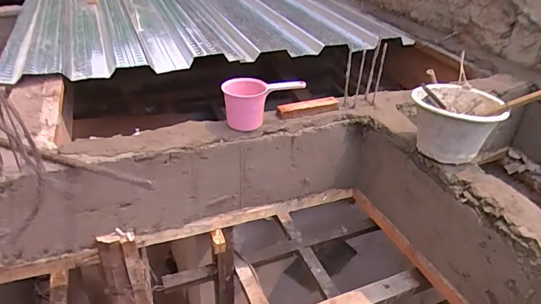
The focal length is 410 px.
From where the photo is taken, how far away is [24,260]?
1.188 metres

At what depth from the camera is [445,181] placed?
3.739 feet

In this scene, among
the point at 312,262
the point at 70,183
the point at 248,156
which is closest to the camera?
the point at 70,183

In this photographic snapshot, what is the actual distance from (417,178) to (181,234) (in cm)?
78.3

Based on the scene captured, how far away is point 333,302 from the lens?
4.248ft

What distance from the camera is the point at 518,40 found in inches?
69.26

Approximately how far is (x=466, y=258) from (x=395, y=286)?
285 mm

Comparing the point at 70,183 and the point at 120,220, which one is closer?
the point at 70,183

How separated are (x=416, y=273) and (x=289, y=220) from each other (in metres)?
0.626

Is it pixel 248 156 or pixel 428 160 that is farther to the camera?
pixel 248 156

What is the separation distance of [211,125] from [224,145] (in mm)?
93

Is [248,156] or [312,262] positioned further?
[312,262]

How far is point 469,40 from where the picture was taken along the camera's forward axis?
200.5 cm

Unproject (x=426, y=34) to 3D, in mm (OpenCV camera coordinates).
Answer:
(906, -684, 2380)

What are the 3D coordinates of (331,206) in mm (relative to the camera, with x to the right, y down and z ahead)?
(334, 298, 2235)

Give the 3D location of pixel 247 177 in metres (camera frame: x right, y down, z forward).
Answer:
(-0.077, 0.084, 1.367)

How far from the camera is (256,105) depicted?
4.163 ft

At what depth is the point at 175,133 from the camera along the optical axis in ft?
4.155

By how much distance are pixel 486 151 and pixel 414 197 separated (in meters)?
0.661

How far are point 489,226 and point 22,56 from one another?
2045 mm

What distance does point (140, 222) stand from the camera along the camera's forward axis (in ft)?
4.201

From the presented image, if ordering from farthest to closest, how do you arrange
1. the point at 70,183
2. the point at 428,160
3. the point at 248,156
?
the point at 248,156 > the point at 428,160 > the point at 70,183

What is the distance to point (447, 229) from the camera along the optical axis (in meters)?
1.185
